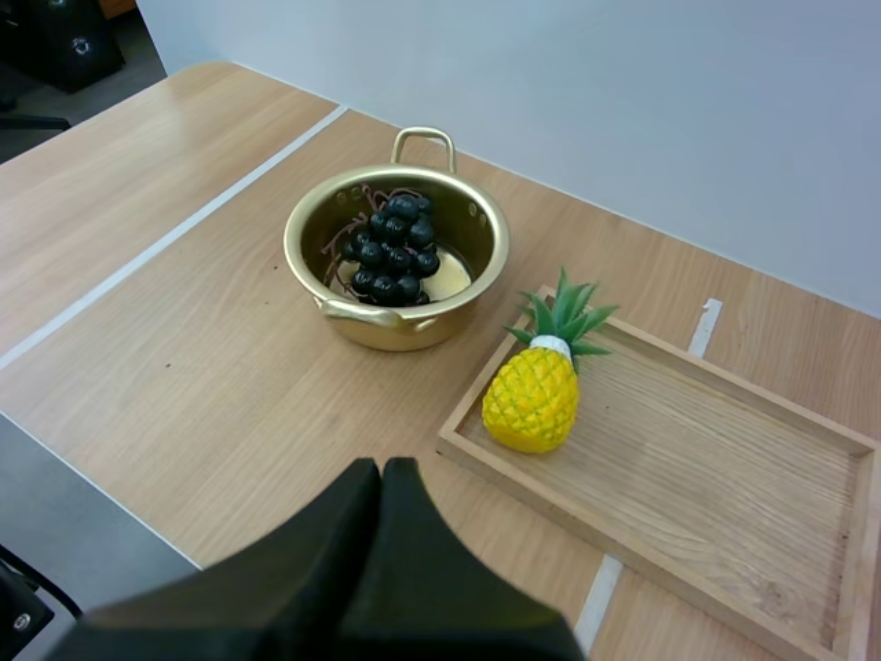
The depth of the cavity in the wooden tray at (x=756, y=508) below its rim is 0.6 inches.
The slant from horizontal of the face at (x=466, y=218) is 76 degrees.
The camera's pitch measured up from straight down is 37 degrees.
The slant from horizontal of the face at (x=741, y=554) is 0 degrees.
